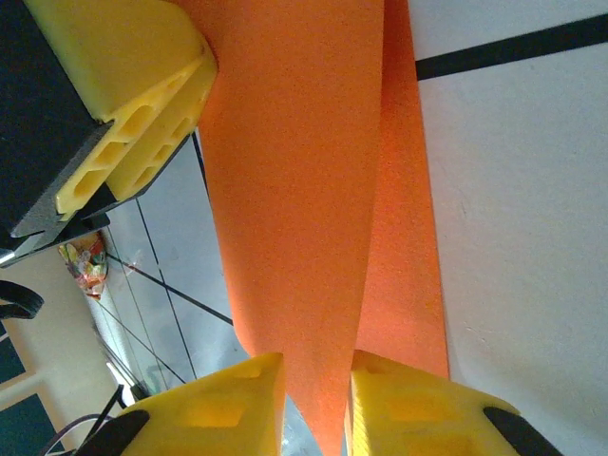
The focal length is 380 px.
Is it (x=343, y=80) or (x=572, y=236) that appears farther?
(x=343, y=80)

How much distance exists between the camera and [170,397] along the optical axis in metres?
0.069

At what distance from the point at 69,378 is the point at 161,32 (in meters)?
0.742

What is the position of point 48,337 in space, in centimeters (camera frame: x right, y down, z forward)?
(-42.9, 17.8, 62.5)

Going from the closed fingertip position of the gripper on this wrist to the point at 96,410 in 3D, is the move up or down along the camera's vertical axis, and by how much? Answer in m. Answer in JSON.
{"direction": "down", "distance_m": 0.300}

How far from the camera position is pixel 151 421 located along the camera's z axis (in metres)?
0.061

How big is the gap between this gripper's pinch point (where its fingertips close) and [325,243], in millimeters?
37

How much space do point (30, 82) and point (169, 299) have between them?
0.200 metres

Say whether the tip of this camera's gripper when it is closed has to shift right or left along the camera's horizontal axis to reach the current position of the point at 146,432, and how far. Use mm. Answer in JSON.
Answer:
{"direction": "left", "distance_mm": 27}

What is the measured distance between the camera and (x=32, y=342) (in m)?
0.611

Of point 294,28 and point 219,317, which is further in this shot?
point 219,317

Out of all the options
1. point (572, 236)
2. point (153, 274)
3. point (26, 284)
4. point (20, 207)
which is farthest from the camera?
point (26, 284)

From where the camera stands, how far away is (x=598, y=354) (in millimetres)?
71

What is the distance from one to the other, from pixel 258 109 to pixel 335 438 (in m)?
0.119

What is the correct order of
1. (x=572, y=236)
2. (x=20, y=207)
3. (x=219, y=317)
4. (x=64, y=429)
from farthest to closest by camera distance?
(x=64, y=429) > (x=219, y=317) > (x=20, y=207) > (x=572, y=236)

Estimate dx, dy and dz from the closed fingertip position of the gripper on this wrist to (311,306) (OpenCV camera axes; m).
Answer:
(0.000, -0.009, 0.034)

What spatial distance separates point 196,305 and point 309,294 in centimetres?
12.3

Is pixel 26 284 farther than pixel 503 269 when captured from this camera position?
Yes

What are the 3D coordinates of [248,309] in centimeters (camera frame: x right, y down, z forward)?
(-2.4, 3.3, 16.1)

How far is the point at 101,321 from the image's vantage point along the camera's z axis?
0.565m

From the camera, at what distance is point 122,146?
10.7 cm

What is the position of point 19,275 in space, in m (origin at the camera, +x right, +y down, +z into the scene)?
(-0.445, 0.067, 0.581)

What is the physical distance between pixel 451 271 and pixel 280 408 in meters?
0.051

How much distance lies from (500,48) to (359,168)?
4.0cm

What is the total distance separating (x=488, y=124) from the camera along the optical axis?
0.071 meters

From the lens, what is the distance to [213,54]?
123 mm

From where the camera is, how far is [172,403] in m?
0.066
